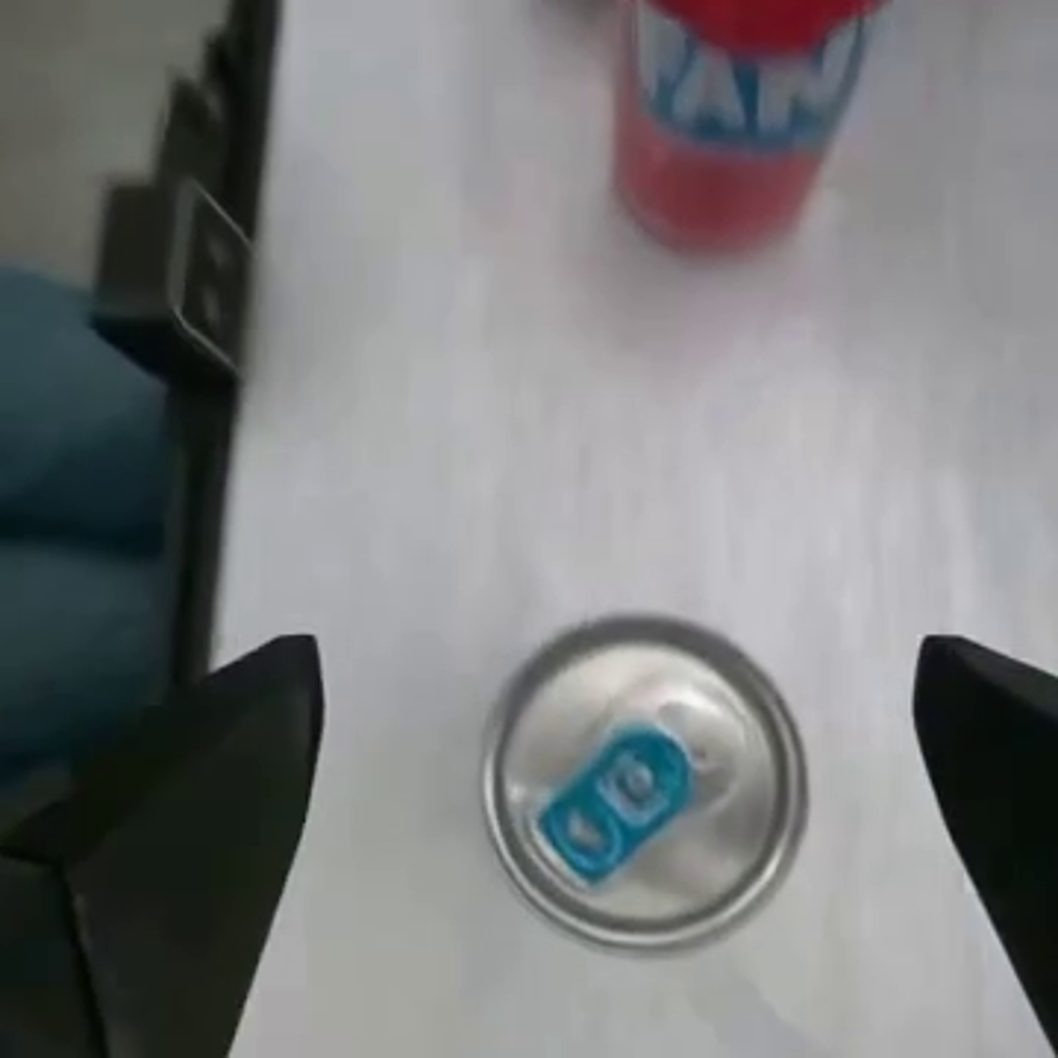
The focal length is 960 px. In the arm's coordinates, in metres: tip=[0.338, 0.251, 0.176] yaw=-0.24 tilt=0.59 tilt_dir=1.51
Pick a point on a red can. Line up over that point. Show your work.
Red can: pixel (739, 69)
Where the gripper would land: (639, 705)
Error right in the picture ≈ 0.024 m
Error up in the picture ≈ 0.141 m
Picture right, in the arm's axes = (cos(yaw), sin(yaw)) = (cos(-0.24), sin(-0.24)) = (0.971, -0.238)
Picture up, in the arm's axes = (-sin(yaw), cos(yaw)) = (0.238, 0.971)
Move = error right * picture right + error up * picture up = 0.024 * (0.971, -0.238) + 0.141 * (0.238, 0.971) = (0.057, 0.131) m
Goal = tip + move = (0.338, 0.251) + (0.057, 0.131) = (0.395, 0.382) m
Length of the move = sqrt(0.057^2 + 0.131^2) = 0.143 m
Lined up already (within 0.02 m)? 0.143 >= 0.02, so no
